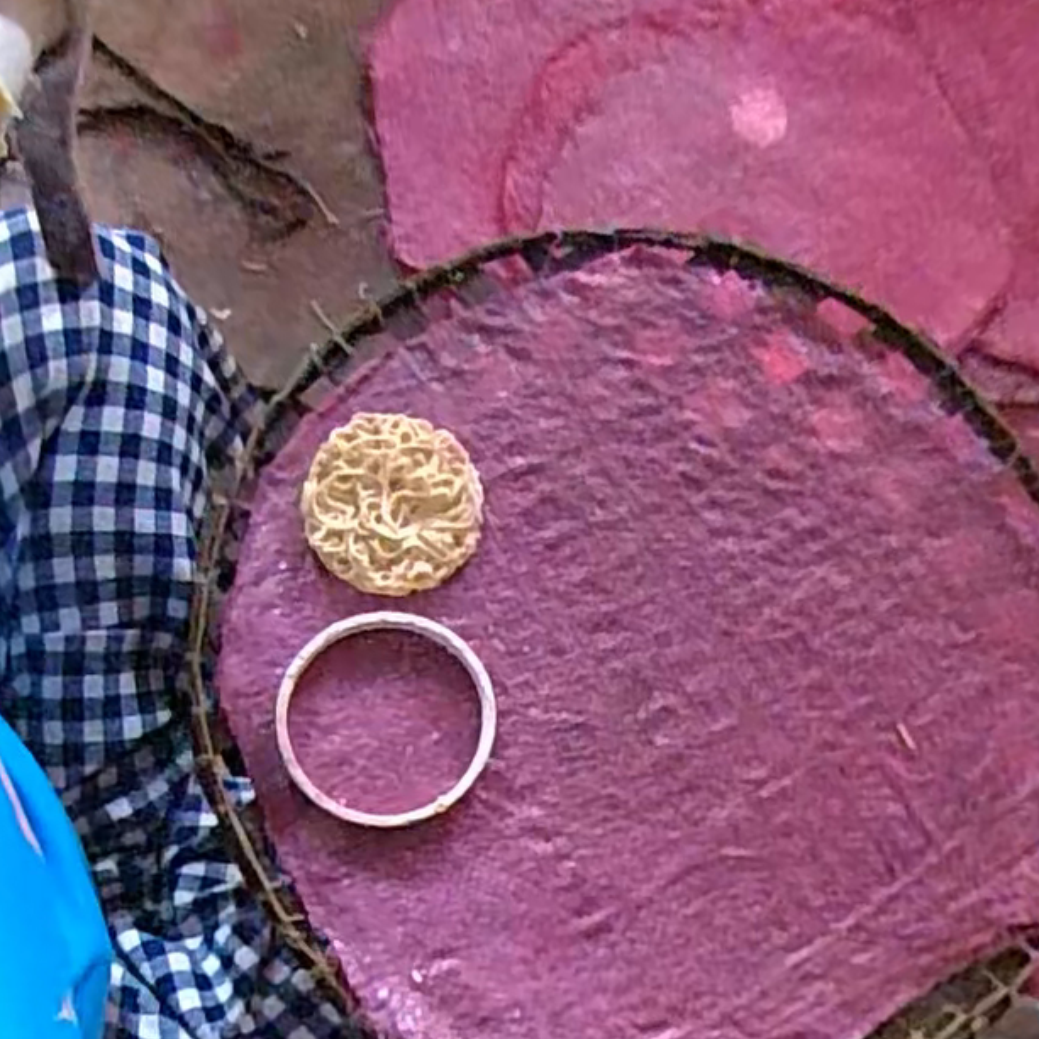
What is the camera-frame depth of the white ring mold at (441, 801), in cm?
43.8
